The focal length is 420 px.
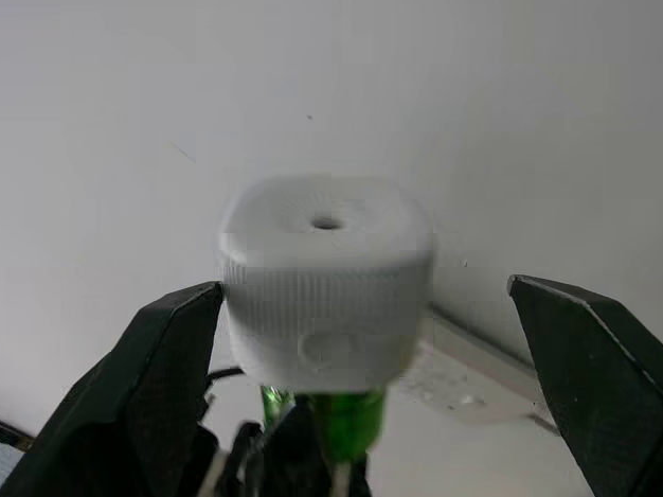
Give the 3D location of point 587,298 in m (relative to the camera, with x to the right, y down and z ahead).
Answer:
(0.049, 0.010, 0.079)

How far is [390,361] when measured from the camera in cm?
10.2

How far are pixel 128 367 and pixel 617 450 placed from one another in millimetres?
79

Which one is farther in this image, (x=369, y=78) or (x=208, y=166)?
(x=208, y=166)

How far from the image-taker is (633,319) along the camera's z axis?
72 millimetres

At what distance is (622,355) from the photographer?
0.210 ft

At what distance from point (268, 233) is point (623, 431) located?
7.7 cm

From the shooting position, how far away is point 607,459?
69 mm

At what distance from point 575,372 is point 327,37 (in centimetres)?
16.6

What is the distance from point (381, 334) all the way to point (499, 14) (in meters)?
0.133

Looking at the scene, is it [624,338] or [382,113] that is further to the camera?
[382,113]

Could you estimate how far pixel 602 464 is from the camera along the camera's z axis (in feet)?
0.229

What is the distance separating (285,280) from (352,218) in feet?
0.092

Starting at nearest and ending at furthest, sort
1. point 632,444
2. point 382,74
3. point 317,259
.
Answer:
point 632,444 → point 317,259 → point 382,74

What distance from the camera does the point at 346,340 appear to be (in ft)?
0.317

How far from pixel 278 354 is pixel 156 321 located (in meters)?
0.034

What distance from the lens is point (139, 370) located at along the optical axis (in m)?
0.061

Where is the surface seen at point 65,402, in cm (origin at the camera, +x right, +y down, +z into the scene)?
(-4.0, 2.3, 6.2)

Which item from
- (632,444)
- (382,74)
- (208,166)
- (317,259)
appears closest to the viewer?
(632,444)

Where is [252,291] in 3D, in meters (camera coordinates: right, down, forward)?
(-0.018, 0.010, 0.092)

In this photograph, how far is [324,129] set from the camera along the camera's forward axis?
0.687 feet

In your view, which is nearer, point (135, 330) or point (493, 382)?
point (135, 330)

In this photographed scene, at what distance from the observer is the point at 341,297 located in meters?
0.090
